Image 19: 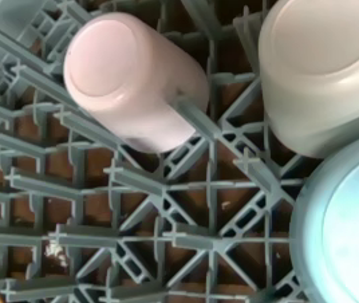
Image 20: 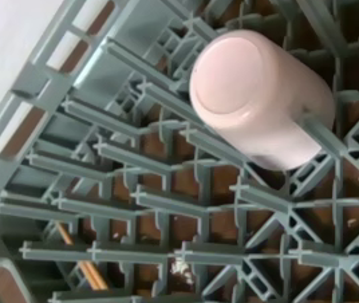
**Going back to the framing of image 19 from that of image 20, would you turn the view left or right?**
right

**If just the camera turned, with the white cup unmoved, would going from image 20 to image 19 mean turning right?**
yes

